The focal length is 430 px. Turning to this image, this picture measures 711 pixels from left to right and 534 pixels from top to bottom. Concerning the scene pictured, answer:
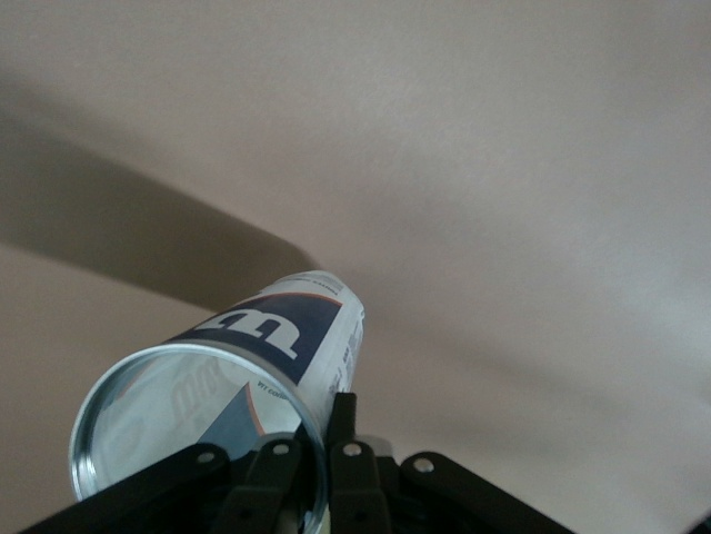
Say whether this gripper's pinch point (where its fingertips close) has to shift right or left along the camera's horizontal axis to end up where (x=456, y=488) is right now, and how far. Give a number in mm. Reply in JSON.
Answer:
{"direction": "right", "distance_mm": 33}

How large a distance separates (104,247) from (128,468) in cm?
18.6

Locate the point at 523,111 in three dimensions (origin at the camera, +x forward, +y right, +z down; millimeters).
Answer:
(334, 128, -125)

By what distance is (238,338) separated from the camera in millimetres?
134

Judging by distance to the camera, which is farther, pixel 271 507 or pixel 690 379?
pixel 690 379

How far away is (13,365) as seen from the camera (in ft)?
1.002

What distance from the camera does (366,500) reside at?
0.297 feet

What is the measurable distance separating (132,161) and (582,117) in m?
0.342

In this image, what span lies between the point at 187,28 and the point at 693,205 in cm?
50.0

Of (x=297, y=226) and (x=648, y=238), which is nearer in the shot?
(x=297, y=226)

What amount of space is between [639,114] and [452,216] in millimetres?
187

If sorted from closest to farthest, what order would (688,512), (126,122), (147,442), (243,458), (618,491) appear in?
(243,458) < (147,442) < (126,122) < (618,491) < (688,512)

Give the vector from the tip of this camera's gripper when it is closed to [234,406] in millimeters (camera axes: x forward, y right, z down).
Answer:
(23, -44, -4)

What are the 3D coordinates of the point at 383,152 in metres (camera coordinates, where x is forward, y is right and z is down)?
(0.315, 0.018, -0.087)

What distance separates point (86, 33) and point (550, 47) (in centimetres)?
30.2

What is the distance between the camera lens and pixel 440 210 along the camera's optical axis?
1.163 ft

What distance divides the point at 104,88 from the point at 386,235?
0.211 m

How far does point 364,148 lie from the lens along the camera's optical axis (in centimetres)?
30.9

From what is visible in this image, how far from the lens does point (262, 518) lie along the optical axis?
8.5 centimetres

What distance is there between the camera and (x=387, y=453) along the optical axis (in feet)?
1.605

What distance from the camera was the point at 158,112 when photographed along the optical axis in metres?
0.257

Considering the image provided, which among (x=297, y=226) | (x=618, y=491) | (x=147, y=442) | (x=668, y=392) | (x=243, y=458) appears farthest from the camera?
(x=618, y=491)

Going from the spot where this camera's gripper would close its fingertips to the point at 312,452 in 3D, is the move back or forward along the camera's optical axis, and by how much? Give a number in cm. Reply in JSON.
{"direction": "back", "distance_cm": 3.7}

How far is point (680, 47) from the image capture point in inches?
13.74

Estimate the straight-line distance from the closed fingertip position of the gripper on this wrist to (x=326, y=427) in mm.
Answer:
29

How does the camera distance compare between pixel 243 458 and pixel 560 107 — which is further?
pixel 560 107

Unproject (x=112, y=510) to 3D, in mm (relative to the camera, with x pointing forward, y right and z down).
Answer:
(93, -54, 52)
